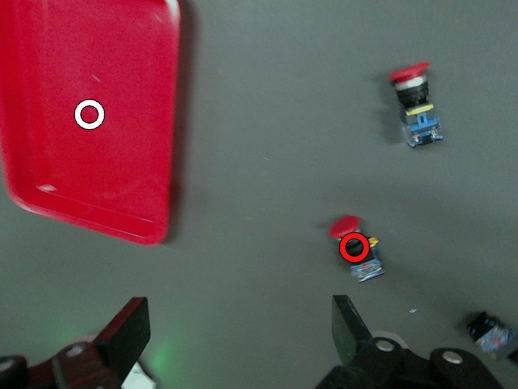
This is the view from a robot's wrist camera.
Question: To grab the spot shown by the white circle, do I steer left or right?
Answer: left

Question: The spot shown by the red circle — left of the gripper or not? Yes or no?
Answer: no

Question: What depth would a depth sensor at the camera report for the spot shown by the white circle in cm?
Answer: roughly 42.5 centimetres

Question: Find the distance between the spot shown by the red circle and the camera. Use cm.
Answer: roughly 36.9 centimetres

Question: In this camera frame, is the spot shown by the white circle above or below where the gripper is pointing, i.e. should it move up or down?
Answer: up

